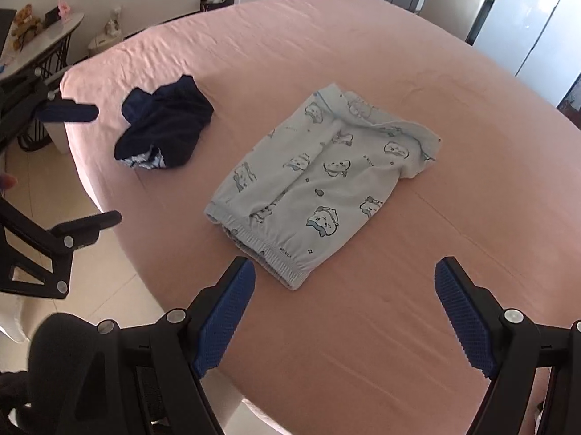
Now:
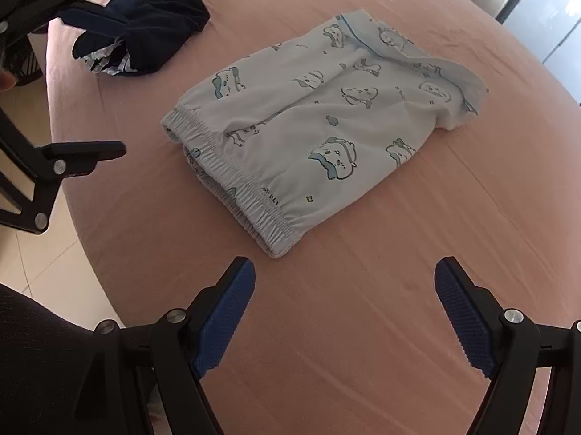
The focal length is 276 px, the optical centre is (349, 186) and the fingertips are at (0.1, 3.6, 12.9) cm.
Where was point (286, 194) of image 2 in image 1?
[295, 250]
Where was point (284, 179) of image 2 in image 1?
[292, 241]
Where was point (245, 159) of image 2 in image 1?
[267, 232]
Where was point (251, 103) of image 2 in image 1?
[263, 190]
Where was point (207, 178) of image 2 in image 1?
[243, 246]
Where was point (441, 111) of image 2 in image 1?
[401, 167]
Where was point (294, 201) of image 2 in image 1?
[301, 254]
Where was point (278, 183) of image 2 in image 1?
[289, 244]
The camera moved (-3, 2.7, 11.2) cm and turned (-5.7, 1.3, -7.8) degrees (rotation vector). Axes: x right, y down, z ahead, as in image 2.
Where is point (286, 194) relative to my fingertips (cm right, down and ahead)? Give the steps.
In image 1: (295, 250)
Lens distortion: too large to triangulate
Estimated depth ≈ 19.3 cm
Right of the camera = (x − centre x) × depth ÷ focal length = (286 − 349) × 19.3 ÷ 276 = -4.4 cm
Down from the camera = (y − centre y) × depth ÷ focal length = (194 − 186) × 19.3 ÷ 276 = 0.6 cm
From the fingertips = (right, down, depth) − fingertips = (-4.4, 0.6, 19.3) − (0.1, 3.6, 12.9) = (-4.5, -3.0, 6.4) cm
If I closed now, would that point be between the fingertips? no
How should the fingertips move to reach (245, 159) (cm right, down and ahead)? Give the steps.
In image 1: (267, 232)
Lens distortion: too large to triangulate
Estimated depth ≈ 19.1 cm
Right of the camera ≈ -7.6 cm
Down from the camera ≈ -2.0 cm
From the fingertips = (right, down, depth) − fingertips = (-7.6, -2.0, 19.1) − (0.1, 3.6, 12.9) = (-7.7, -5.6, 6.2) cm
If I closed now, would that point be between the fingertips? no
